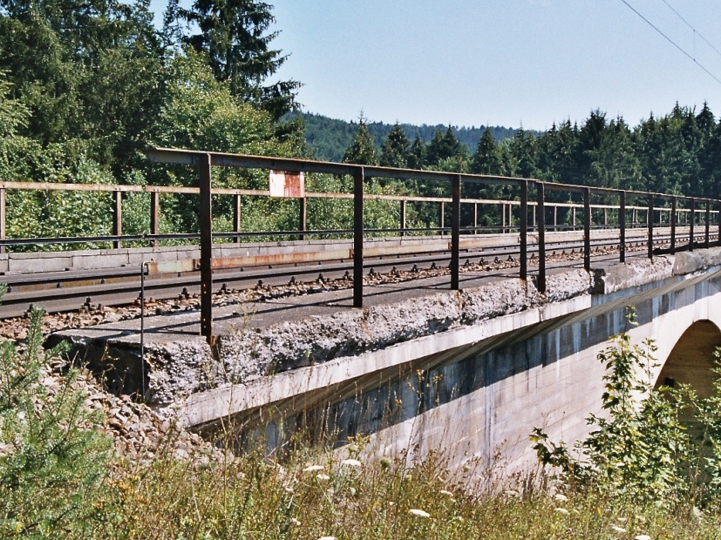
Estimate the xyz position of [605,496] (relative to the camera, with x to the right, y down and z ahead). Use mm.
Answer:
(1757, 1625, 5983)

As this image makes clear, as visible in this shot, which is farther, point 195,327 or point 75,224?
point 75,224

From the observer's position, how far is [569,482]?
6.82m

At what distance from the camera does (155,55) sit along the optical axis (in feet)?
126

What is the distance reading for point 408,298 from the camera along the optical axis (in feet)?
17.3

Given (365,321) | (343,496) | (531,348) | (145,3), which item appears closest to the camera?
(343,496)

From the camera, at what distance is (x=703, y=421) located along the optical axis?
8819 millimetres

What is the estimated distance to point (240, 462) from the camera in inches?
154

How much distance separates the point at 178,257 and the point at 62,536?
323 inches

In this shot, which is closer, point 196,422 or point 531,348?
point 196,422

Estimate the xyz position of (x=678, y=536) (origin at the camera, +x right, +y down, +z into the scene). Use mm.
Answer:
(1931, 1619, 5026)

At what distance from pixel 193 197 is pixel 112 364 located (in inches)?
859

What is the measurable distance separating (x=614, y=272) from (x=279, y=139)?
3425 centimetres

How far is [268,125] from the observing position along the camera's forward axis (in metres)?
34.4

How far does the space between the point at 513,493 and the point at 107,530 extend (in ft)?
10.0

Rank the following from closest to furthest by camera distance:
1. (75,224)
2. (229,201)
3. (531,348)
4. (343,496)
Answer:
(343,496) < (531,348) < (75,224) < (229,201)

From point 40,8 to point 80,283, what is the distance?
32.0m

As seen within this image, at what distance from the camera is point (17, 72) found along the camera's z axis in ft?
112

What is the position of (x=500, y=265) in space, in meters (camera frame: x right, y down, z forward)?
(1.43, -0.05, 8.62)

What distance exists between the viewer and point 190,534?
3.24 m

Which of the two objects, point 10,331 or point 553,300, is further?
point 553,300

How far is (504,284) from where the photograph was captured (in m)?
6.29

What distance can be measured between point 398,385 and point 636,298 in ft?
16.1
